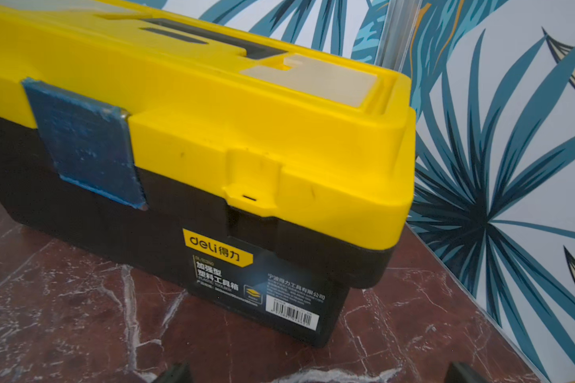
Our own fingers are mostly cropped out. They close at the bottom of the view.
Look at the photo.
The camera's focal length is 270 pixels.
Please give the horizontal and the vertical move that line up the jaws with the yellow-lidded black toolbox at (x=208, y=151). Slide 2.1 inches left and 2.3 inches up.
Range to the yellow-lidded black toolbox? Maybe 5.2 inches.
